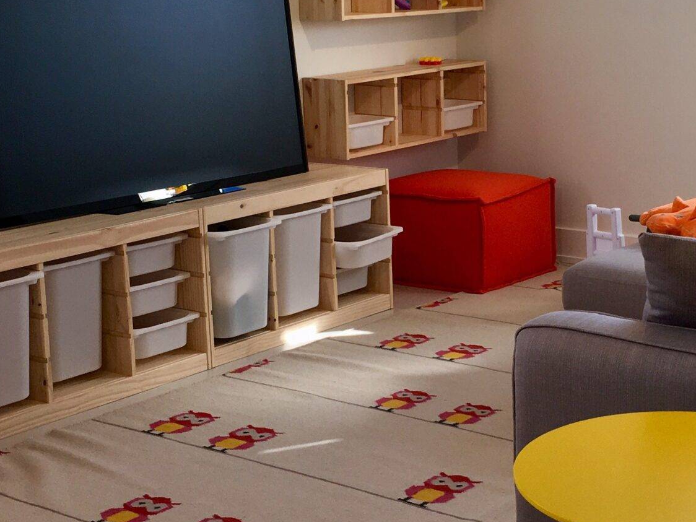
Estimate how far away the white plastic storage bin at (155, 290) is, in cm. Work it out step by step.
Opposite edges: (129, 291), (189, 274)
Actual span: about 18.8 cm
Span in pixels = sqrt((189 - 129)^2 + (291 - 274)^2) = 62 px
Focal length: about 1290 px
Depth = focal length * actual span / span in pixels = 1290 * 18.8 / 62 = 391.2 cm
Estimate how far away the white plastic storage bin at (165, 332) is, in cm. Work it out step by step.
Opposite edges: (133, 335), (198, 317)
Actual span: about 20.9 cm
Span in pixels = sqrt((198 - 133)^2 + (335 - 317)^2) = 67 px
Depth = focal length * actual span / span in pixels = 1290 * 20.9 / 67 = 402.4 cm
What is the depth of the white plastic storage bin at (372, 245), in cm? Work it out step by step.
Opposite edges: (335, 231), (401, 231)
Actual span: about 23.9 cm
Span in pixels = 401 - 335 = 66 px
Depth = focal length * actual span / span in pixels = 1290 * 23.9 / 66 = 467.1 cm
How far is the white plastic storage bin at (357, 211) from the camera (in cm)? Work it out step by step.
Opposite edges: (333, 206), (382, 194)
Actual span: about 17.8 cm
Span in pixels = sqrt((382 - 333)^2 + (206 - 194)^2) = 50 px
Depth = focal length * actual span / span in pixels = 1290 * 17.8 / 50 = 459.2 cm
